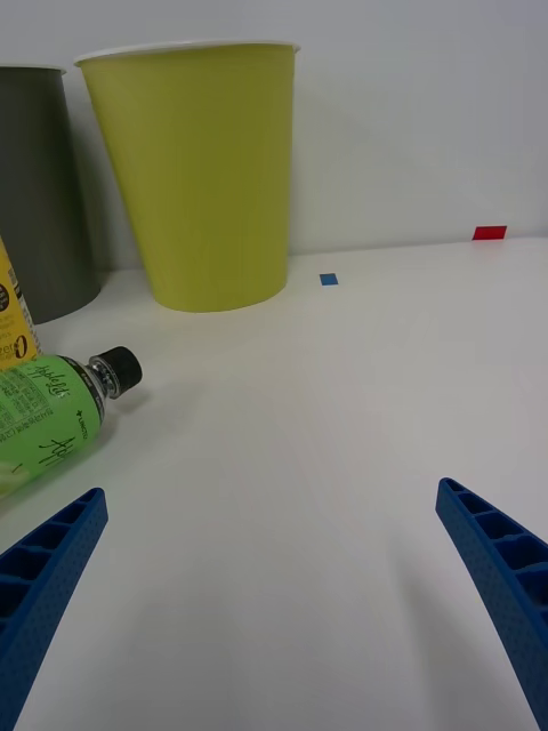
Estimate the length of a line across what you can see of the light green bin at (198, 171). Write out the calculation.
True span: about 22.7 cm
Opposite edges: (186, 45), (195, 311)
Apparent span = sqrt((195 - 186)^2 + (311 - 45)^2) = 266 px
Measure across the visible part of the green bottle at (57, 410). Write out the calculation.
True span: about 6.0 cm
Opposite edges: (28, 361), (81, 449)
Apparent span = sqrt((81 - 28)^2 + (449 - 361)^2) = 103 px
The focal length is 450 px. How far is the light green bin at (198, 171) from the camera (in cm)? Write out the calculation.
Distance = focal length * true span / apparent span = 450 * 22.7 / 266 = 38.4 cm
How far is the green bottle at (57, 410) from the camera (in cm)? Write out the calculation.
Distance = focal length * true span / apparent span = 450 * 6.0 / 103 = 26.2 cm
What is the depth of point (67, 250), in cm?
47.1
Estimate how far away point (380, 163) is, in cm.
55.8
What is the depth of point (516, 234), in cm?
61.7
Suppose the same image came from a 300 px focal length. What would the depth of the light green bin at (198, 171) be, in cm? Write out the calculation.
Distance = focal length * true span / apparent span = 300 * 22.7 / 266 = 25.6 cm
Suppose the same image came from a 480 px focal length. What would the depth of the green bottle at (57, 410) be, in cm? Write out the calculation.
Distance = focal length * true span / apparent span = 480 * 6.0 / 103 = 28.0 cm
